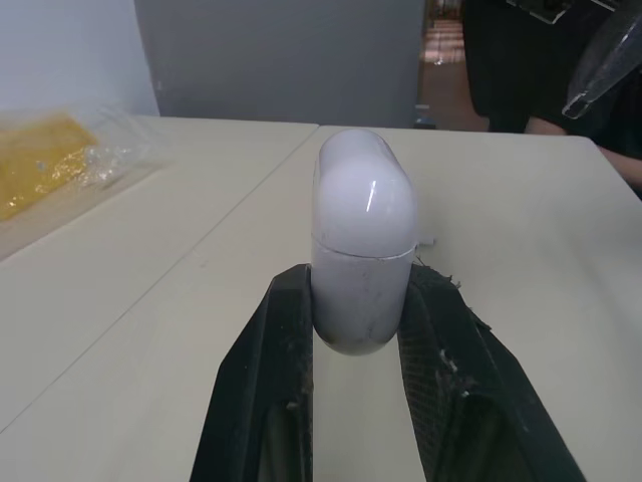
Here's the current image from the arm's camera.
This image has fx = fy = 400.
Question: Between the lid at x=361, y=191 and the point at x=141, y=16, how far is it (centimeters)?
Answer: around 84.8 cm

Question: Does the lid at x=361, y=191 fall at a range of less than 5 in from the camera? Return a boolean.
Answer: true

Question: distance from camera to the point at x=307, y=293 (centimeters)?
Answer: around 7.6 cm

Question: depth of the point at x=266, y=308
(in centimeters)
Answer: around 7.2 cm

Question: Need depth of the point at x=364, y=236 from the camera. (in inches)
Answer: around 2.8 in

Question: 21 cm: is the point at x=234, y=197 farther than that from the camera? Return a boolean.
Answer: true

